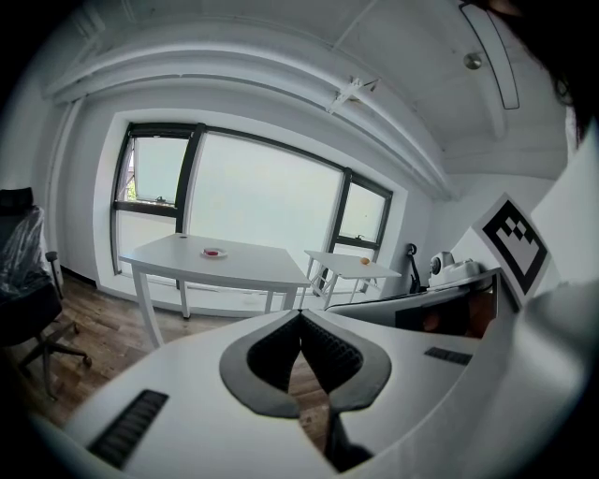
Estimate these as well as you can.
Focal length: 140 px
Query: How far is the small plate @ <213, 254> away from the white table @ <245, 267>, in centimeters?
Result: 20.1 cm
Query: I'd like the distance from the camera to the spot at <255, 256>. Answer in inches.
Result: 32.6 in
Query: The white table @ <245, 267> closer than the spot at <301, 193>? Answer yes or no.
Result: yes
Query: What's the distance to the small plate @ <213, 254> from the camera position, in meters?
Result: 0.674 m
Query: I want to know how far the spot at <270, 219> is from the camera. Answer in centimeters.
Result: 147.7 cm
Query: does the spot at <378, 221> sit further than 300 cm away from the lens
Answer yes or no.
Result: no
